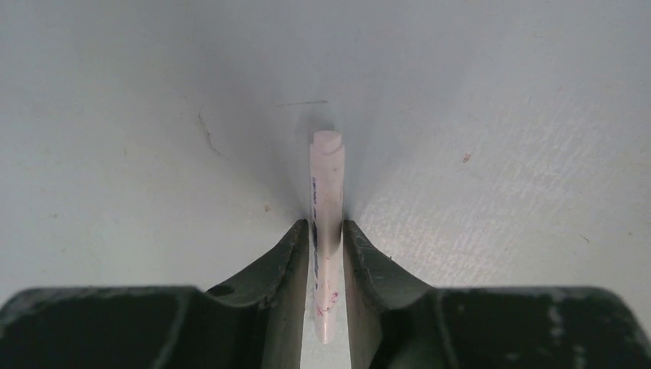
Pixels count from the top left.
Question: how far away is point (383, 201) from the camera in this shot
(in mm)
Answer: 141 millimetres.

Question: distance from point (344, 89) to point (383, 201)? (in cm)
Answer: 5 centimetres.

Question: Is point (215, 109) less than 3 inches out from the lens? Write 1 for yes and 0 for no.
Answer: 0

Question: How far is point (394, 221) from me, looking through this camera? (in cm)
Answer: 15 centimetres.

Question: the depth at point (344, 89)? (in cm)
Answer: 11 centimetres.

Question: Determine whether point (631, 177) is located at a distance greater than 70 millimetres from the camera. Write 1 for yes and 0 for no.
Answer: 1

